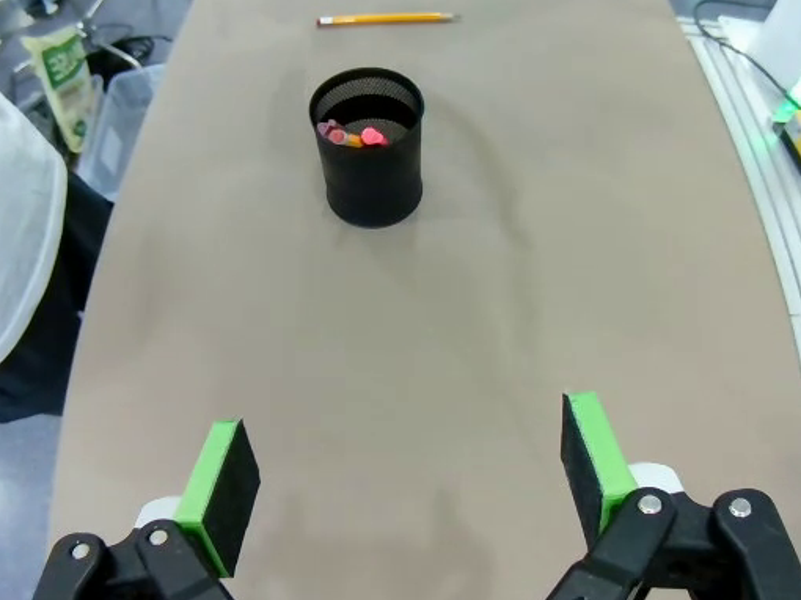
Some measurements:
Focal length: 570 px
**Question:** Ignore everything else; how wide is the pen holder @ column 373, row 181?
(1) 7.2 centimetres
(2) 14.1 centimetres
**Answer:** 1

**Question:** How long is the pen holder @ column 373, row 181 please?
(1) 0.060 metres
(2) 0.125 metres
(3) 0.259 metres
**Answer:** 2

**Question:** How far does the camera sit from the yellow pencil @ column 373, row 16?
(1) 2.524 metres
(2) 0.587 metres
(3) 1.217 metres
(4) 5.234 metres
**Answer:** 2

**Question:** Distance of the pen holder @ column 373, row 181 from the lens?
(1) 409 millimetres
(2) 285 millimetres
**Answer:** 1

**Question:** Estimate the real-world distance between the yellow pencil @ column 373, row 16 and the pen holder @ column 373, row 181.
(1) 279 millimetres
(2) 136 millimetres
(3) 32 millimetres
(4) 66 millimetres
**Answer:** 1

